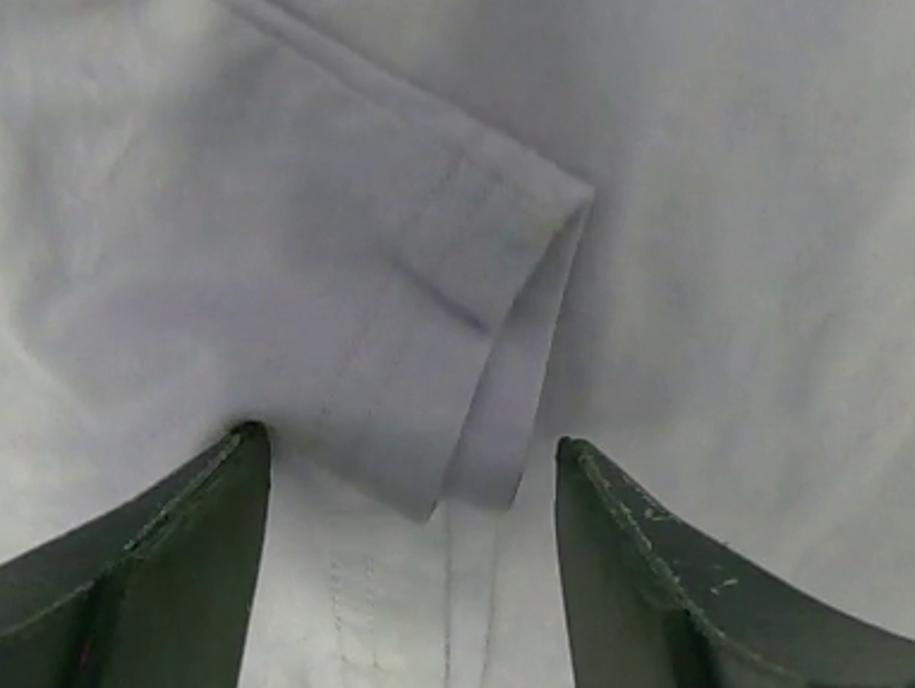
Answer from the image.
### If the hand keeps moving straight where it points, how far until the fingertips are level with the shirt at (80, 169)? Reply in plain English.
The shirt is 0.034 meters ahead.

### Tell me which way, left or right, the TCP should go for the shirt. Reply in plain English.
It's left for the shirt.

